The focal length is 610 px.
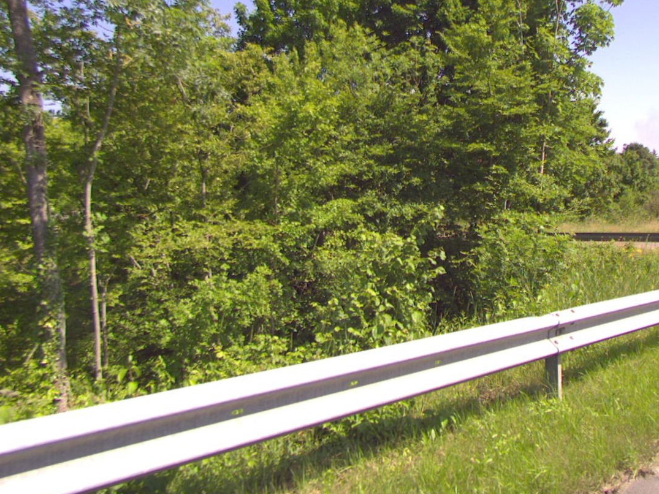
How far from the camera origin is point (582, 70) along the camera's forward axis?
544 inches

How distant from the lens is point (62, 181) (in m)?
8.57

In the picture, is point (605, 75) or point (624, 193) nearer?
point (605, 75)

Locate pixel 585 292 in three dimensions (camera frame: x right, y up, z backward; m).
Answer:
(2.70, -0.46, -6.32)

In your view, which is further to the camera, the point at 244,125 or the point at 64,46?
the point at 244,125

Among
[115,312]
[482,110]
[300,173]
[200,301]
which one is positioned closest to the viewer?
[200,301]

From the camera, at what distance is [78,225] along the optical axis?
885 cm

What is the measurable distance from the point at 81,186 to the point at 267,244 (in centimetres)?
303

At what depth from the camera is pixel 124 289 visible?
10164 millimetres

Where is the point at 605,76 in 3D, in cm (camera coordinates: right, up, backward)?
(663, 393, -1409)

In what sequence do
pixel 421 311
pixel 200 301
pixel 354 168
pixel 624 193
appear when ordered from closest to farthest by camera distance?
pixel 200 301
pixel 354 168
pixel 421 311
pixel 624 193

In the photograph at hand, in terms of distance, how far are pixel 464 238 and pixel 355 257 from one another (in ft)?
19.3

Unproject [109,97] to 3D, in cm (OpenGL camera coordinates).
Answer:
(-302, 199, -842)

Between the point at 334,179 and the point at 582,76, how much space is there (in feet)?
22.5

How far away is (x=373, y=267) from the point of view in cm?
752

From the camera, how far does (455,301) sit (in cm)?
1582

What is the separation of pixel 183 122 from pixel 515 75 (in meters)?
8.96

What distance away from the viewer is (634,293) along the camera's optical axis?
6254mm

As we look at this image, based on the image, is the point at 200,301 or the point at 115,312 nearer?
the point at 200,301

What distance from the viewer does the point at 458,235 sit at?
1649cm

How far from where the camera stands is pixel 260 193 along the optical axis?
37.9 ft

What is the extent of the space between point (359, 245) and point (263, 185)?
2314 millimetres

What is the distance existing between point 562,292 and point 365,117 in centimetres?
688
